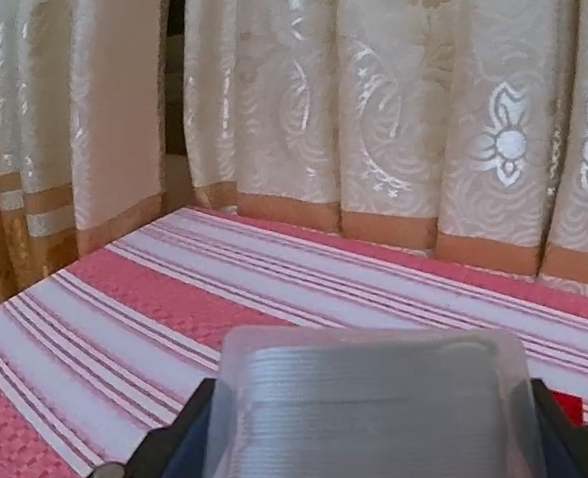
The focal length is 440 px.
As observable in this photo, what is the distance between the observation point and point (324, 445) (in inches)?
3.67

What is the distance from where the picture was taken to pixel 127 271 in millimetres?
374

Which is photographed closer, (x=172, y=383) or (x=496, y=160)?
(x=172, y=383)

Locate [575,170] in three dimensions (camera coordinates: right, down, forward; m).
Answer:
(0.213, -0.057, 0.283)

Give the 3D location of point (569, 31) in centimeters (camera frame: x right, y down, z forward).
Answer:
(19.1, -15.7, 24.6)

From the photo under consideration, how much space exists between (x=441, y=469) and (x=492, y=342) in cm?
3.8

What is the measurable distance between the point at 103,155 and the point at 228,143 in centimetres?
13.7

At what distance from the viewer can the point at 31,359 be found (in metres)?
0.259

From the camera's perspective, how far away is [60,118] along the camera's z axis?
1.734 ft

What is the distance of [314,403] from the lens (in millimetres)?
101

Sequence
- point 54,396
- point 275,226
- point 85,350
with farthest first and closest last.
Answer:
1. point 275,226
2. point 85,350
3. point 54,396

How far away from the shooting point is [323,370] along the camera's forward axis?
108mm

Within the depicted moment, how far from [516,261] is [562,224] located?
0.055 meters

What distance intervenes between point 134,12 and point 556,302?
1.567 feet

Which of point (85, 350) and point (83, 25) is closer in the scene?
point (85, 350)

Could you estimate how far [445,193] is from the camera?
1.172 ft

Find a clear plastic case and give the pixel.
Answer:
[377, 433]

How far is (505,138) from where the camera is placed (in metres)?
0.308
